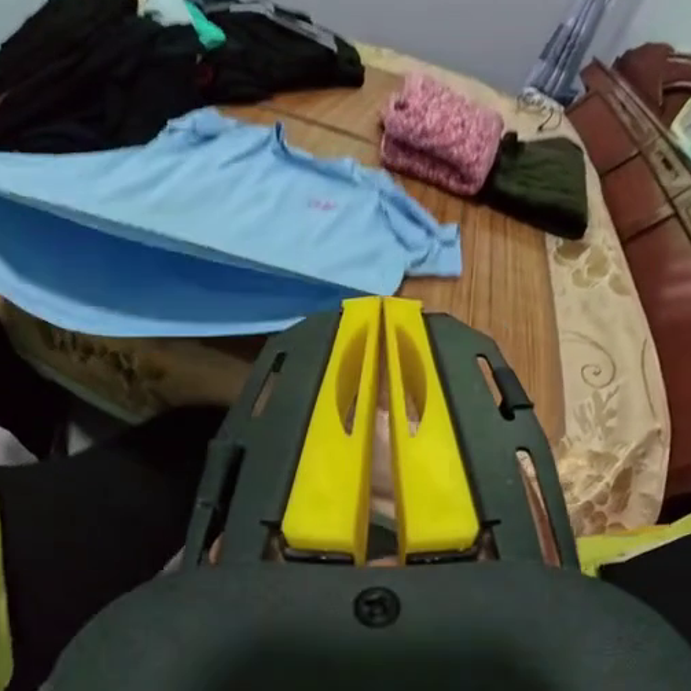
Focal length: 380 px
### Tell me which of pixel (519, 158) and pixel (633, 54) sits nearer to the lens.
pixel (519, 158)

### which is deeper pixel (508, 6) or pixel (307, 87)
pixel (508, 6)

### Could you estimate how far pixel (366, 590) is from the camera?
1.9 inches

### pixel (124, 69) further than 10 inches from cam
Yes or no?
yes

